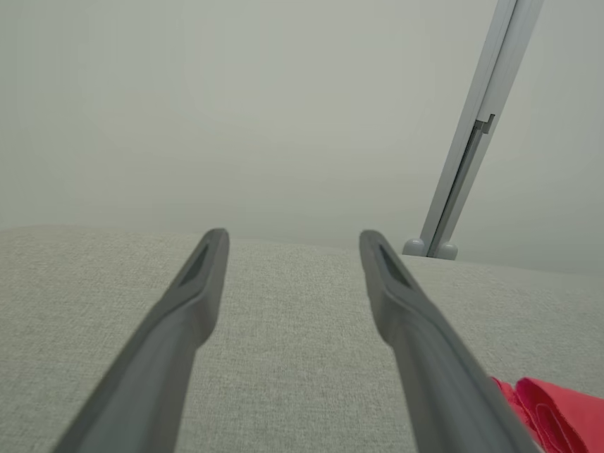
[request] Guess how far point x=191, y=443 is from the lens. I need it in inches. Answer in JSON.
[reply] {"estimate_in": 7.4}
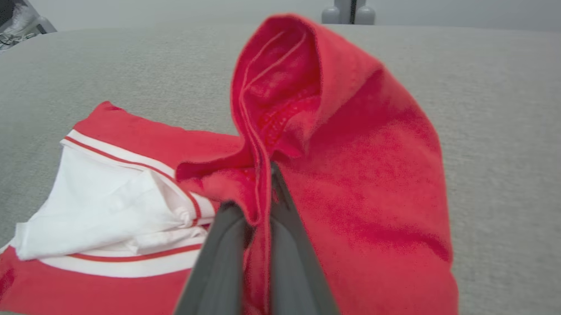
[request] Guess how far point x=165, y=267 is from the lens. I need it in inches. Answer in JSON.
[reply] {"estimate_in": 6.5}
